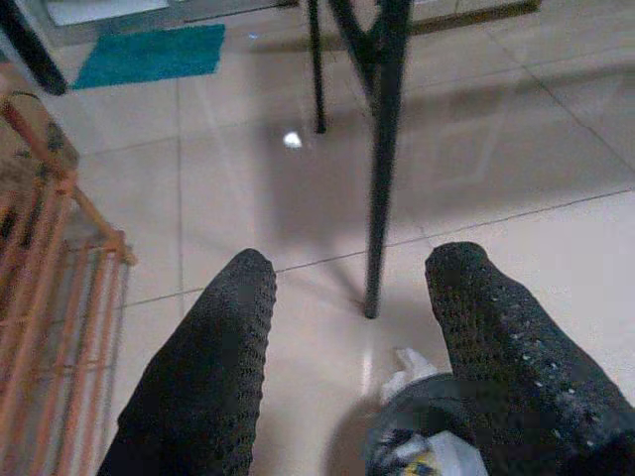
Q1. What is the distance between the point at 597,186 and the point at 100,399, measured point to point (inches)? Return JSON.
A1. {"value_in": 46.2}

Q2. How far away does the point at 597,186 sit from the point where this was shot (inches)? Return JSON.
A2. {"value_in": 37.7}

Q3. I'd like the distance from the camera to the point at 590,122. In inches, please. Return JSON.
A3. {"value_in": 42.4}

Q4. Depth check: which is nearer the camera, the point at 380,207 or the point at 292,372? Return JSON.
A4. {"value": "point at 380,207"}

